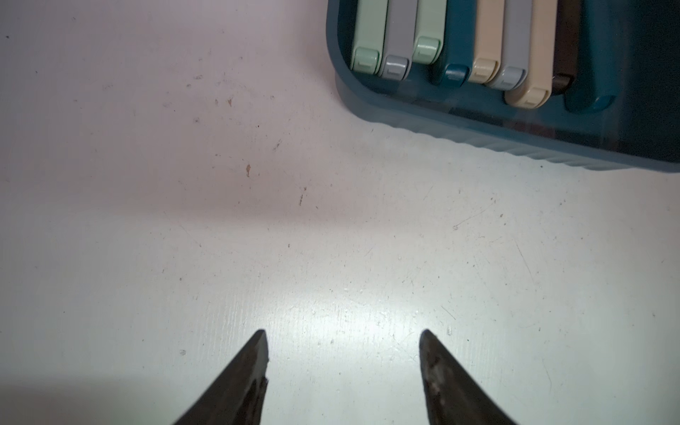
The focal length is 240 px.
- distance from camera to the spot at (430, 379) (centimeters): 8.3
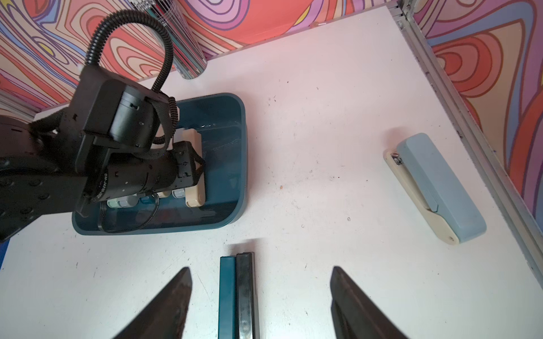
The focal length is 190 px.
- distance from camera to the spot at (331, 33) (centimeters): 47.3
